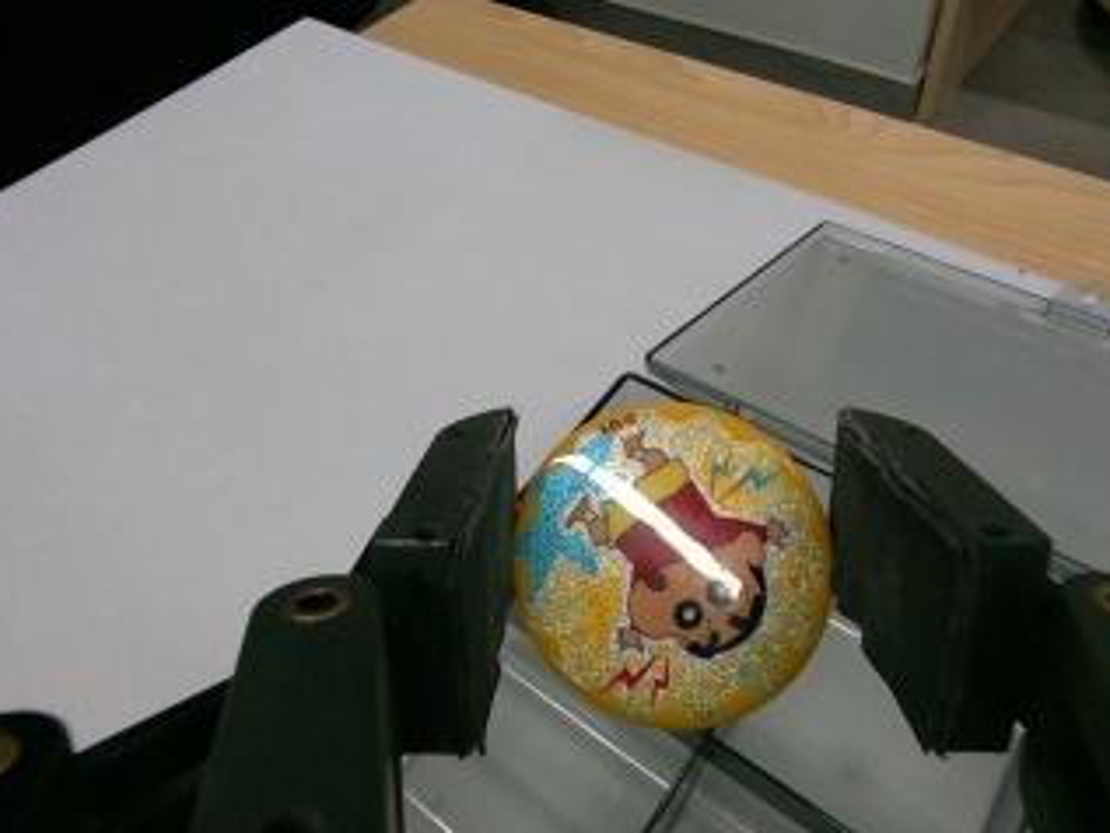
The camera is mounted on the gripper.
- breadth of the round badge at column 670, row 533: 4 centimetres
